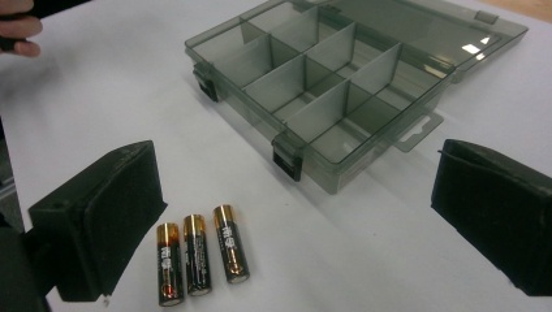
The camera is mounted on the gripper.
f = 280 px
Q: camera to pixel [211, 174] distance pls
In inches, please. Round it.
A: 9 in.
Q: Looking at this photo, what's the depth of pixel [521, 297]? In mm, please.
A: 152 mm.
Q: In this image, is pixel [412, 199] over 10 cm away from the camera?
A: Yes.
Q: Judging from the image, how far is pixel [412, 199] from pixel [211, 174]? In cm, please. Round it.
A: 15 cm.
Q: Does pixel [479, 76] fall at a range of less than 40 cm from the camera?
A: Yes.
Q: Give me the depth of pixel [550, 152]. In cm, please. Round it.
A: 20 cm.
